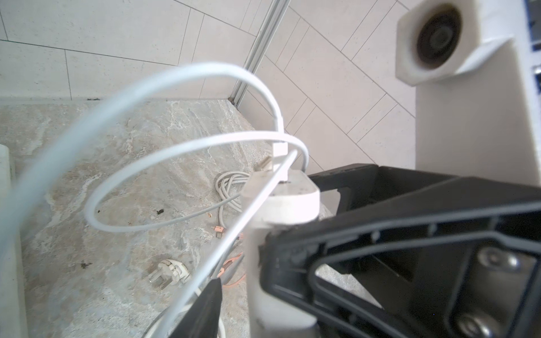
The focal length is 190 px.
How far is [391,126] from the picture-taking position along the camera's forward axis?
1.737 feet

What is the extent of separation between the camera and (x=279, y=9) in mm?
576

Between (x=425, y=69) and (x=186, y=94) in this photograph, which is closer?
(x=425, y=69)

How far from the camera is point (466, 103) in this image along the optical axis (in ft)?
0.296

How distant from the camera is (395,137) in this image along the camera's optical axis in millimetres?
530

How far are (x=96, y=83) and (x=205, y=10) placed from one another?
27.8 centimetres

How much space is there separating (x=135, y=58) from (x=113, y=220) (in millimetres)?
328

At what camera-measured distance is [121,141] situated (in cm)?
34.3

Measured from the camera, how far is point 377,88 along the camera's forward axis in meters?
0.525

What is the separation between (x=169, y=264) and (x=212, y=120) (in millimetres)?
400

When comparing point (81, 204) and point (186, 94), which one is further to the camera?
point (186, 94)

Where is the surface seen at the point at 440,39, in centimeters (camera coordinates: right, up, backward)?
(7.2, 5.1, -8.8)

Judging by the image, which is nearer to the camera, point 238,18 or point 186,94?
point 238,18

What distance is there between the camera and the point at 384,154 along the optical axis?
1.815 feet

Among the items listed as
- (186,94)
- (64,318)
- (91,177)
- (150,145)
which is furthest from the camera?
(186,94)

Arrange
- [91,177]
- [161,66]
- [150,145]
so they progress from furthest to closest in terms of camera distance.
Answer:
[161,66], [150,145], [91,177]

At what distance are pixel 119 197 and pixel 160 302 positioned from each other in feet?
0.516

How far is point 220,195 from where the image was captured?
369 millimetres

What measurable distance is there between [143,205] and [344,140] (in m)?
0.539

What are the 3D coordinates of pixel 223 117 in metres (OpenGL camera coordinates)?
(-0.147, 0.144, -0.588)

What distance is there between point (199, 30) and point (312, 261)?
1.840 feet

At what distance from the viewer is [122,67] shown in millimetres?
396

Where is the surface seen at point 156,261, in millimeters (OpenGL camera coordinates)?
(-161, -122, -255)
